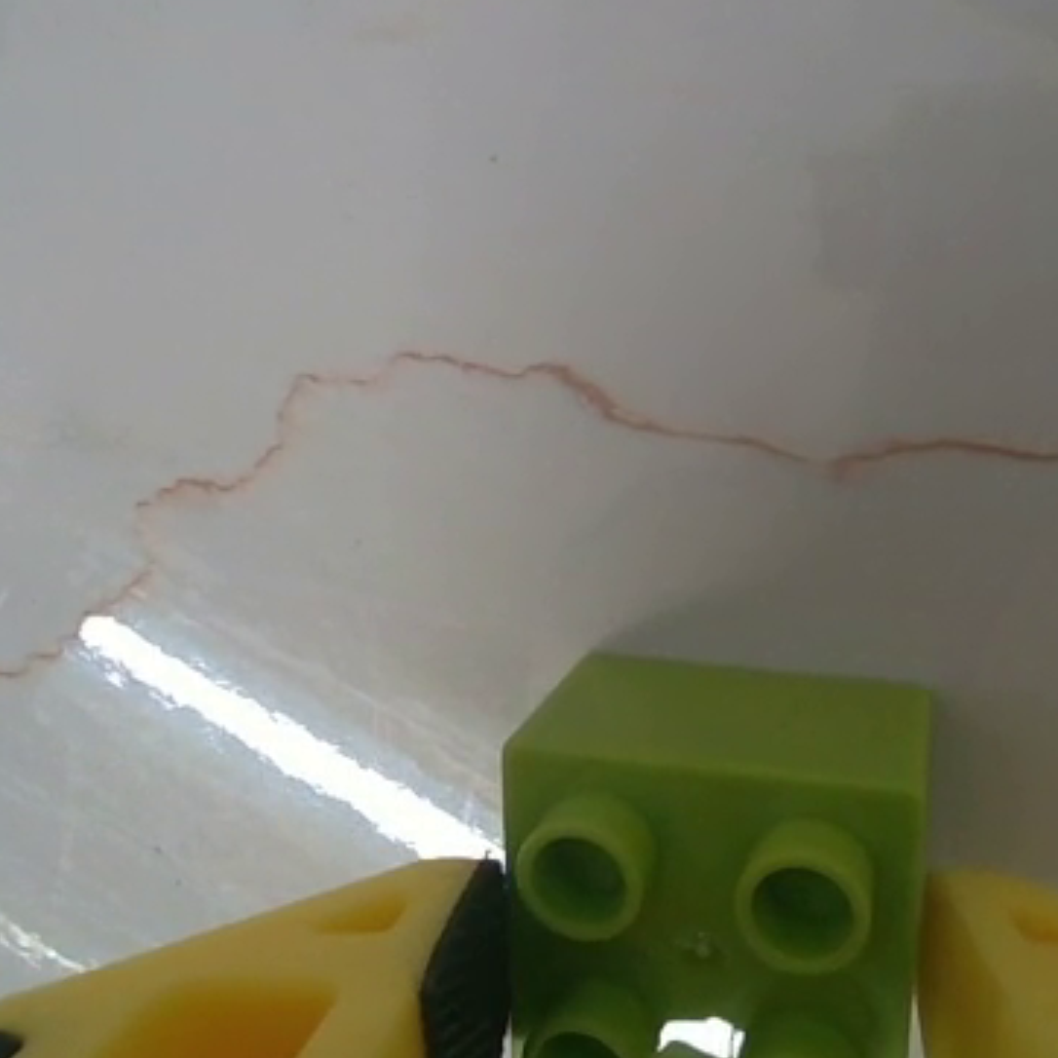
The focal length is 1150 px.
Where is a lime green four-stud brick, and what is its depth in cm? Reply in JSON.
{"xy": [717, 898], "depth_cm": 8.6}
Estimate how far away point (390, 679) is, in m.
0.109
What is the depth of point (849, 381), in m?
0.092
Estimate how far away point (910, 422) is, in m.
0.092
